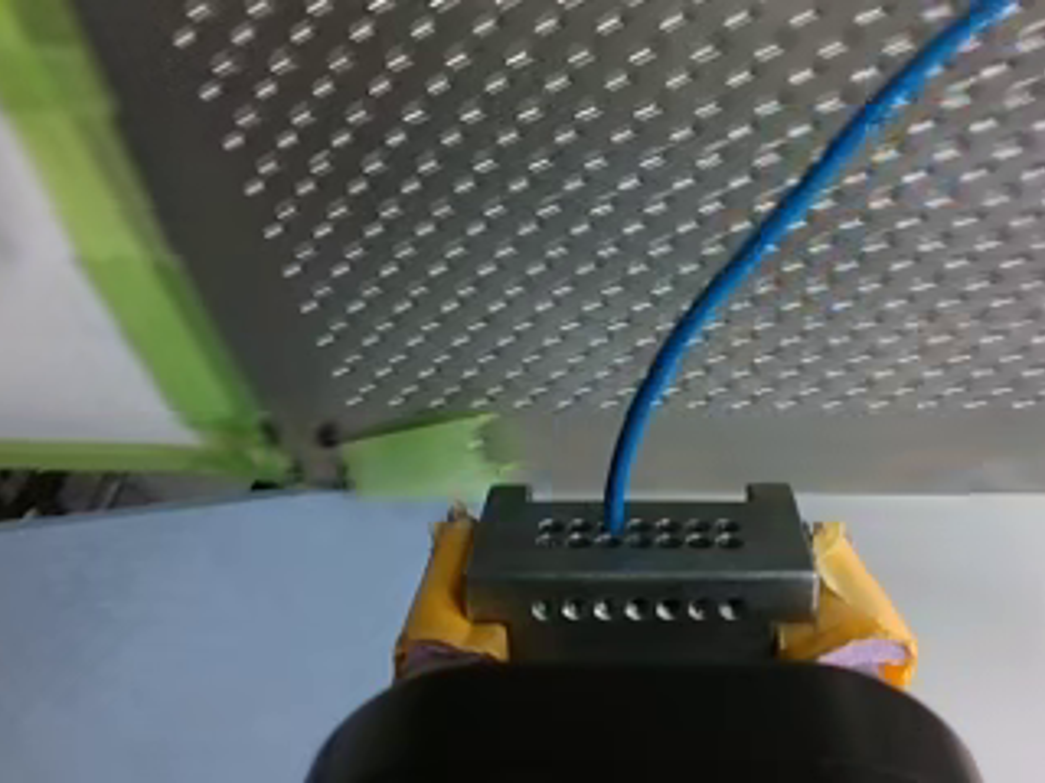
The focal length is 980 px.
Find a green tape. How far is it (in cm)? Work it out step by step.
Location: (426, 461)
Opposite edges: (347, 475), (496, 453)
Size in pixels = √((496 - 347)² + (475 - 453)²) = 151 px
True size ≈ 7.7 cm
Distance from the camera = focal length · true size / size in pixels = 980 · 7.7 / 151 = 50.0 cm
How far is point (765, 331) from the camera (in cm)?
40.5
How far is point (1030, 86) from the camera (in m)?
0.32
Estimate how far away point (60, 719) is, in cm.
60.8
